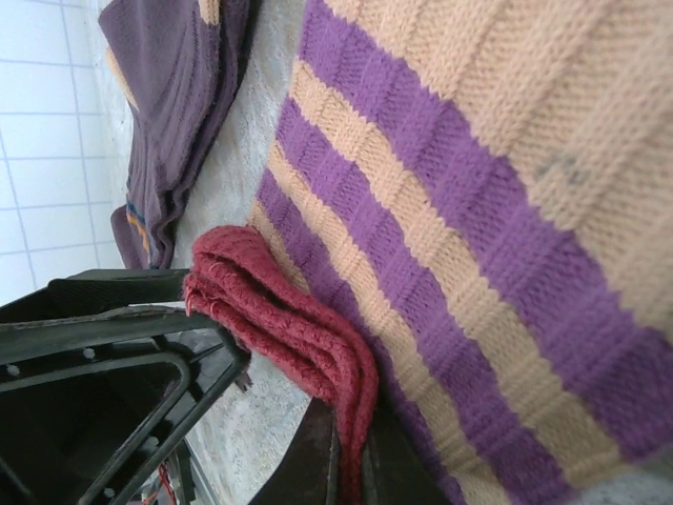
(1) Quick one: depth of the point at [42, 418]?
Solution: Close to 12.2 centimetres.
(2) Find the distance between the point at [257, 419] and the camera.
Solution: The camera is 18.1 centimetres from the point at [257, 419].
(3) How far apart are the point at [257, 419] and the point at [589, 287] in real space, point to point?
Solution: Close to 16.2 centimetres.
(4) Which is more close to camera, the point at [74, 430] or the point at [365, 40]?
Solution: The point at [365, 40] is nearer.
(5) I want to know how far the point at [385, 78] is from the camera.
Solution: Close to 6.7 centimetres.
(6) Which is the more distant of the point at [292, 410] and the point at [589, 287]?
Solution: The point at [292, 410] sits farther back.
(7) Between the point at [365, 40] and the point at [292, 410], what's the distance?
Solution: Somewhere around 12.0 centimetres.
